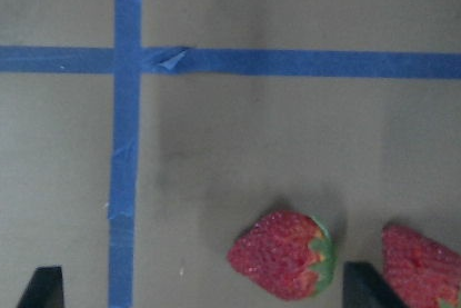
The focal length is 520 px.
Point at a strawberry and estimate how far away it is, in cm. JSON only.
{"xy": [284, 252], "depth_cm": 18.4}
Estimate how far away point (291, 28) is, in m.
0.192
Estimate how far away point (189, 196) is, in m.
0.204
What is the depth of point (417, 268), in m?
0.188
